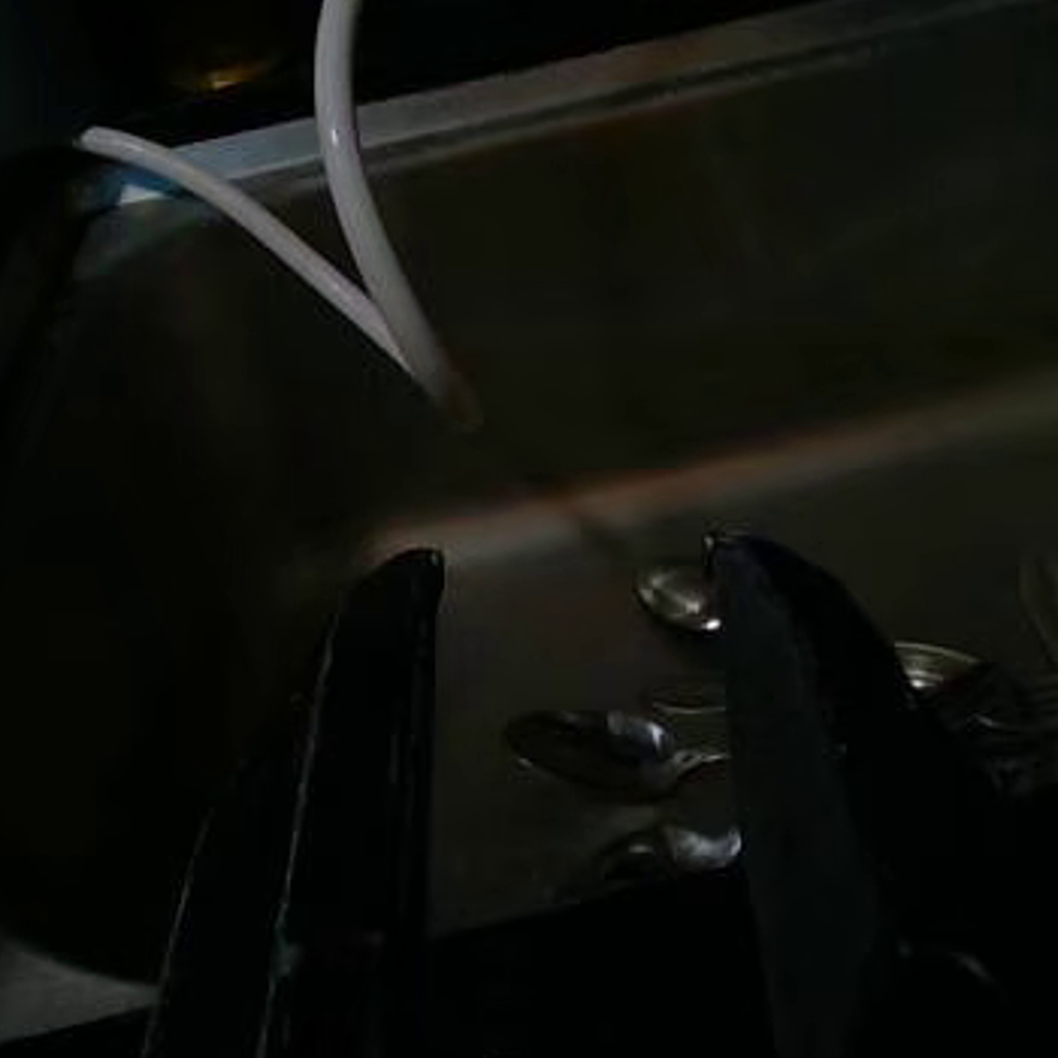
1. need width of the utensil near (621, 754)
Give it in metres.
0.032 m.
2. length the utensil near (621, 754) please
Give it in metres.
0.070 m.
3. Depth estimate for the white hose near (385, 312), please. Give it in metres.
0.340 m.
4. Please report the distance between the lens and the utensil near (621, 754). Give it in metres.
0.464 m.
